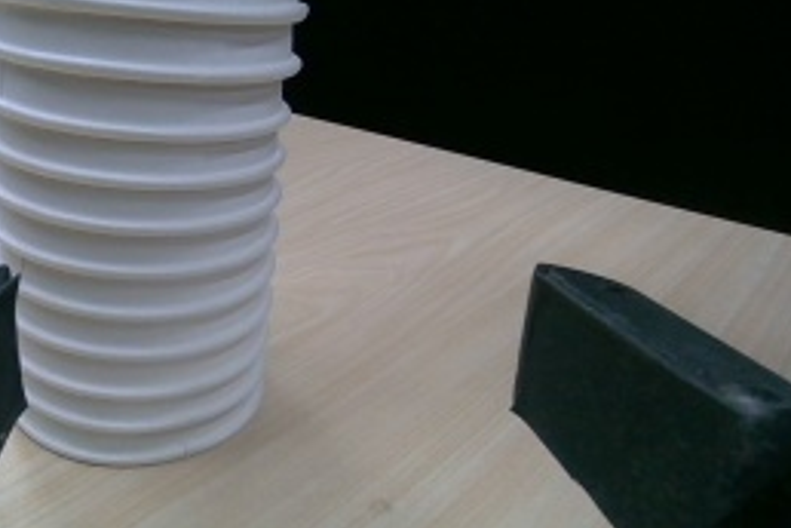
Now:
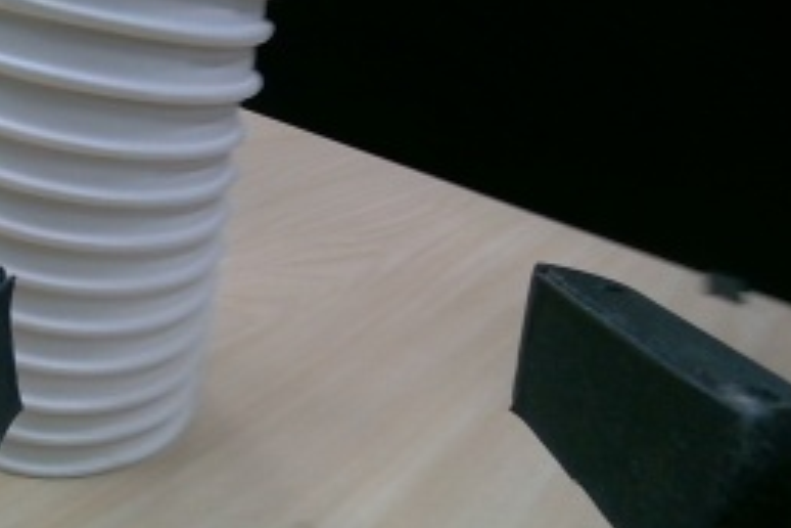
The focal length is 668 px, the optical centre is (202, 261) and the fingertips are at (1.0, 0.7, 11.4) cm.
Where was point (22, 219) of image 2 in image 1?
[78, 210]
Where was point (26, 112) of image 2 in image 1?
[74, 105]
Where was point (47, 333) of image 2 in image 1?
[109, 320]
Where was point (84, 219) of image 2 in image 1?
[136, 205]
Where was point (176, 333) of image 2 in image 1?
[238, 316]
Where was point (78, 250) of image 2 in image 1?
[133, 236]
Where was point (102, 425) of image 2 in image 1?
[172, 411]
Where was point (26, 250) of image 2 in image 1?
[82, 240]
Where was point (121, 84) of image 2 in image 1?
[162, 69]
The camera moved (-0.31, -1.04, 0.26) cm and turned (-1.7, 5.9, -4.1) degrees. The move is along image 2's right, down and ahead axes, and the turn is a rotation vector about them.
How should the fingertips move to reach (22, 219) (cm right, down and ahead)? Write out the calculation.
Same point in image 1: (78, 210)
Lens distortion: small
With the camera's turn undone = (78, 210) rotated by (1.7, -5.9, 4.1) degrees = (10, 177)
Shift in y = 177 − 219 = -42 px
Pixels from centre = 177 − 261 = -84 px
Depth = (focal length × move down − pixels from centre × move ahead) ÷ shift = (668 × (-1.04) − (-84) × 0.26) ÷ (-42) = (-694.72 − (-21.84)) ÷ (-42) = -672.88 ÷ (-42) = 16.0 cm
Right of the camera = (x − centre x) × depth ÷ focal length = (22 − 202) × 16.0 ÷ 668 = -4.3 cm
Down from the camera = (y − centre y) × depth ÷ focal length = (219 − 261) × 16.0 ÷ 668 = -1.0 cm
From the fingertips = (right, down, depth) − fingertips = (-4.3, -1.0, 16.0) − (1.0, 0.7, 11.4) = (-5.3, -1.7, 4.6) cm
If I closed now, would that point be between the fingertips? no
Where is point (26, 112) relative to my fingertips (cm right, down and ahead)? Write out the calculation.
Same point in image 1: (74, 105)
Lens distortion: small
With the camera's turn undone = (74, 105) rotated by (1.7, -5.9, 4.1) degrees = (12, 68)
Shift in y = 68 − 112 = -44 px
Pixels from centre = 68 − 261 = -193 px
Depth = (focal length × move down − pixels from centre × move ahead) ÷ shift = (668 × (-1.04) − (-193) × 0.26) ÷ (-44) = (-694.72 − (-50.18)) ÷ (-44) = -644.54 ÷ (-44) = 14.6 cm
Right of the camera = (x − centre x) × depth ÷ focal length = (26 − 202) × 14.6 ÷ 668 = -3.8 cm
Down from the camera = (y − centre y) × depth ÷ focal length = (112 − 261) × 14.6 ÷ 668 = -3.3 cm
From the fingertips = (right, down, depth) − fingertips = (-3.8, -3.3, 14.6) − (1.0, 0.7, 11.4) = (-4.8, -4.0, 3.2) cm
If I closed now, would that point be between the fingertips? no
